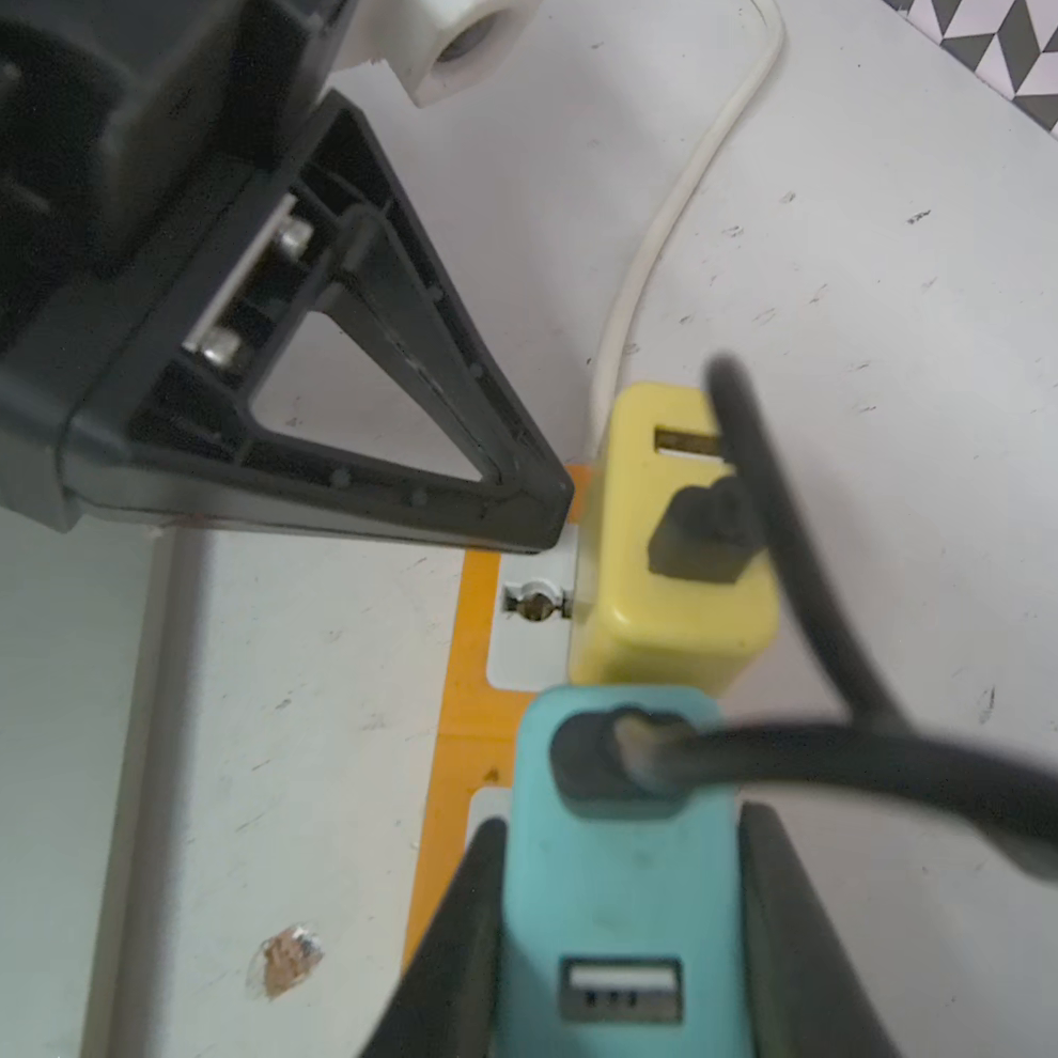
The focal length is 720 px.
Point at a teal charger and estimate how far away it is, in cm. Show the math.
Position in the image: (618, 882)
Edges: (503, 872), (740, 872)
Size in the image = 740 − 503 = 237 px
True size ≈ 2.5 cm
Distance from the camera = focal length × true size ÷ size in the image = 720 × 2.5 ÷ 237 = 7.6 cm
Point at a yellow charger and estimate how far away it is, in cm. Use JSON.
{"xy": [674, 592], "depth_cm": 9.8}
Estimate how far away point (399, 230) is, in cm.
12.9
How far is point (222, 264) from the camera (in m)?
0.11
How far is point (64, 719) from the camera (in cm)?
14.1
